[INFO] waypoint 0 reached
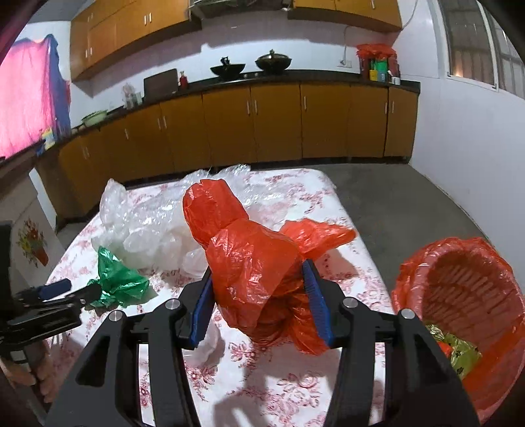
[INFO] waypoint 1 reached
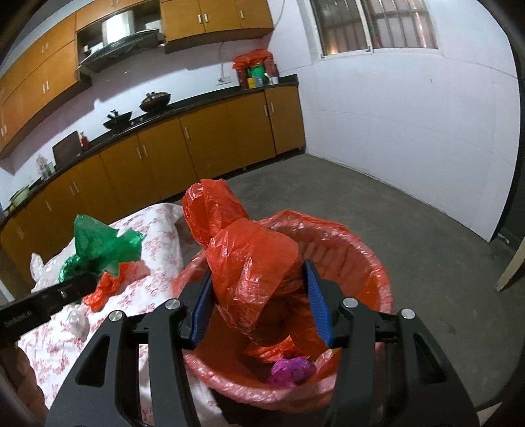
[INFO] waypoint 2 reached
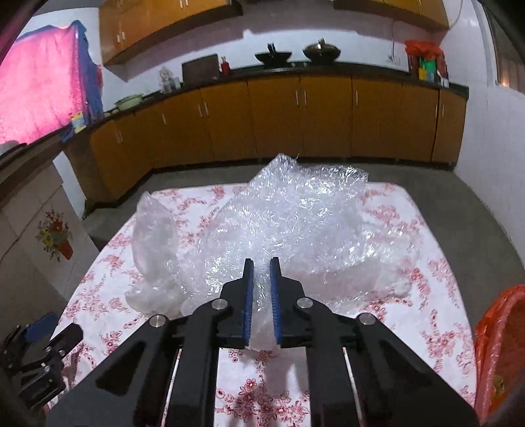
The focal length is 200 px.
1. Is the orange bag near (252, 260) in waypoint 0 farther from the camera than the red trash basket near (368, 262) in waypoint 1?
no
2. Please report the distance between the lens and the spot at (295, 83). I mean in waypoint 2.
~119 cm
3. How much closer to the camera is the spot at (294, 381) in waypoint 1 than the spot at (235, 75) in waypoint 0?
118 cm
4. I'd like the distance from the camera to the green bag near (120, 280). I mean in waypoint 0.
~18 cm
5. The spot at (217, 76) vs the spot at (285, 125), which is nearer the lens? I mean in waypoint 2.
the spot at (285, 125)
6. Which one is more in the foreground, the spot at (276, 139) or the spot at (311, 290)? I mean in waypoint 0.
the spot at (311, 290)
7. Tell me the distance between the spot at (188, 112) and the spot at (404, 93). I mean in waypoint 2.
~170 cm
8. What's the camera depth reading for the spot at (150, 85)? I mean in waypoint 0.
~159 cm
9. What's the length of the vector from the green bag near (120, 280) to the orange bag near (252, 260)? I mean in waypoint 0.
~19 cm
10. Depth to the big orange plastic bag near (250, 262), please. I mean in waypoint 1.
~9 cm
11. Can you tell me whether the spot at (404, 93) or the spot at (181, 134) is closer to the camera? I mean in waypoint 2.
the spot at (404, 93)
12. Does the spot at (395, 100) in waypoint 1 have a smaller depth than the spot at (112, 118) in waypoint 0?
yes
